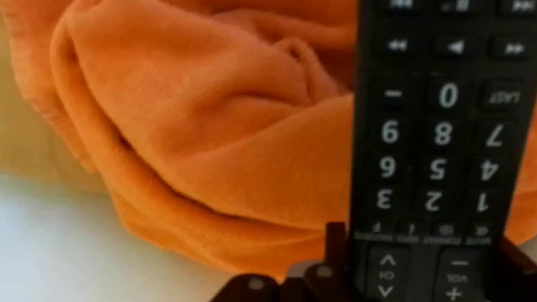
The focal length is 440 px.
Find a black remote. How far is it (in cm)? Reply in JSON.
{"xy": [454, 41], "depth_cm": 11.7}
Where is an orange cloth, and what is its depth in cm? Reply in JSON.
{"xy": [186, 80], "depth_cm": 21.0}
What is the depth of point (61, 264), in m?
0.380
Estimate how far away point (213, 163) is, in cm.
21.0
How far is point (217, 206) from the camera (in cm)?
22.1
